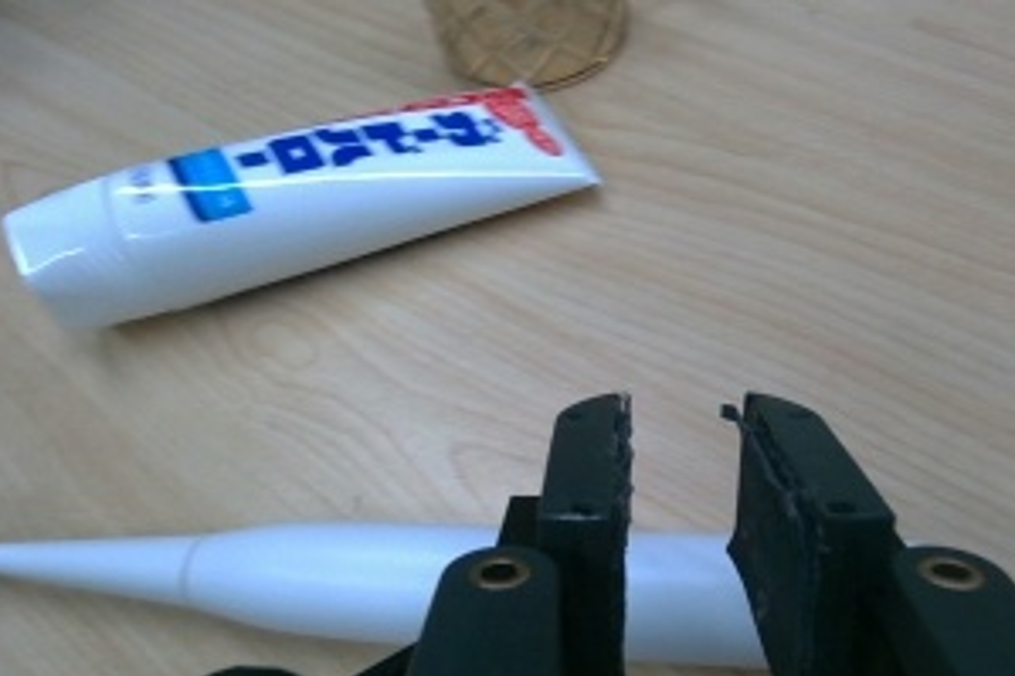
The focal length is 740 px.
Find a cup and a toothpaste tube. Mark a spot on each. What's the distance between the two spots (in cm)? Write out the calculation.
Cup: at (544, 42), depth ≈ 24.4 cm
Toothpaste tube: at (185, 229), depth ≈ 19.2 cm
Offset across the image ≈ 11.6 cm
Depth offset = 24.4 - 19.2 = 5.2 cm
Straight-line distance = √(offset across the image² + depth offset²) = √(11.6² + 5.2²) = 12.7 cm
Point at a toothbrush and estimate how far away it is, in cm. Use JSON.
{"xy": [334, 582], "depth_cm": 15.1}
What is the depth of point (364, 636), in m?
0.152
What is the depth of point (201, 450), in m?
0.190
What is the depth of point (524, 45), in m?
0.244
